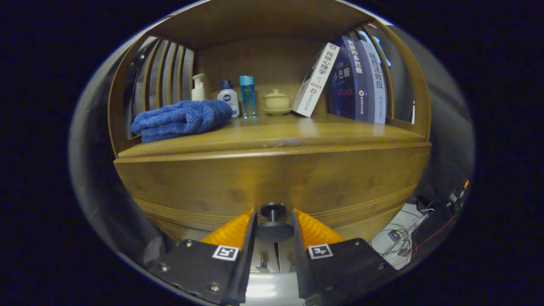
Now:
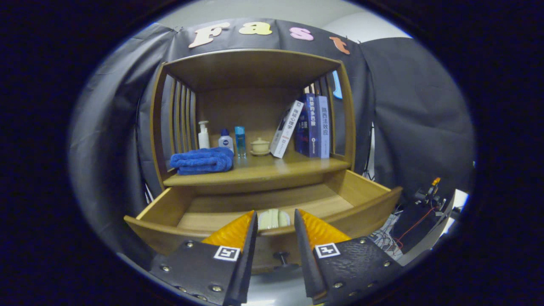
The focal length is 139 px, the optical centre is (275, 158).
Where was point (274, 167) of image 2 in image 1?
[296, 127]
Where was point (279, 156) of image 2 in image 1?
[306, 114]
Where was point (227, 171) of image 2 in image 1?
[206, 131]
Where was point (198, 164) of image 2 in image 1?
[159, 122]
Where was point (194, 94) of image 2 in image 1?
[191, 52]
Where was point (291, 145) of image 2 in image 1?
[323, 106]
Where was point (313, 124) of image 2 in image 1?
[358, 71]
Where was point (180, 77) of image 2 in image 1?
[169, 35]
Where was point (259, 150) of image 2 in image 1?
[274, 106]
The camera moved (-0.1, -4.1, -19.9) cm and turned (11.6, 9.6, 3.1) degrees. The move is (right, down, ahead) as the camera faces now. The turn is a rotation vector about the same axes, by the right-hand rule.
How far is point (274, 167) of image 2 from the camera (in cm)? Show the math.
In image 1: (296, 127)
Lens distortion: too large to triangulate
Depth by eye ~ 39.3 cm
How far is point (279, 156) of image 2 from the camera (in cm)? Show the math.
In image 1: (306, 114)
Lens distortion: too large to triangulate
Depth by eye ~ 50.5 cm
